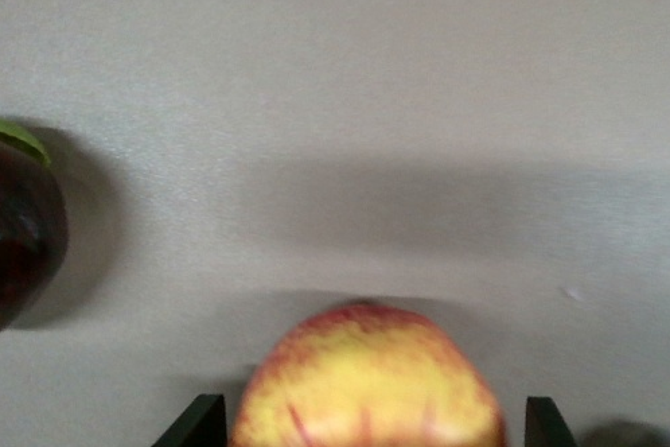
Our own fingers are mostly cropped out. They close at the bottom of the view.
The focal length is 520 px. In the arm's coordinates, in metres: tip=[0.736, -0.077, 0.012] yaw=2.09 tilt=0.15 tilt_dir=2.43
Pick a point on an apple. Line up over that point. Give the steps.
Apple: pixel (365, 432)
Where the gripper would land: (375, 426)
Gap right in the picture ≈ -0.006 m
Gap up in the picture ≈ 0.020 m
Picture right, in the arm's axes = (cos(yaw), sin(yaw)) = (cos(2.09), sin(2.09)) = (-0.496, 0.868)
Picture up, in the arm's axes = (-sin(yaw), cos(yaw)) = (-0.868, -0.496)
Move = gap right × picture right + gap up × picture up = -0.006 × (-0.496, 0.868) + 0.020 × (-0.868, -0.496) = (-0.014, -0.015) m
New position = tip + move = (0.736, -0.077) + (-0.014, -0.015) = (0.722, -0.092) m
Length of the move = √((-0.014)² + (-0.015)²) = 0.021 m
Lined up before moving (within 0.02 m)? 0.021 ≥ 0.02, so no
